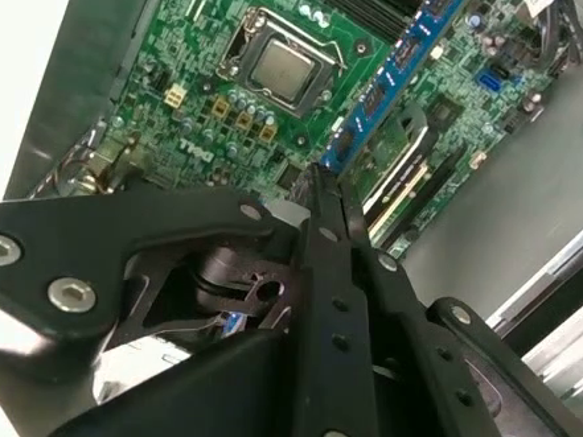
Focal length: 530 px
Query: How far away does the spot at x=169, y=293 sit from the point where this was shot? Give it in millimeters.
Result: Roughly 109 millimeters.
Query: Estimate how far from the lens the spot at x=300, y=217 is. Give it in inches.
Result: Roughly 5.3 inches.
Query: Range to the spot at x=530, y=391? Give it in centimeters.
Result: Roughly 10.5 centimeters.
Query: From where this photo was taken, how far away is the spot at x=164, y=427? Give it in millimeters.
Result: Roughly 64 millimeters.
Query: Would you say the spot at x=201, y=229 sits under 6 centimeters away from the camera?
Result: No.
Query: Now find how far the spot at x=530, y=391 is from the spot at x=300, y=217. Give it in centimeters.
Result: Roughly 6.6 centimeters.
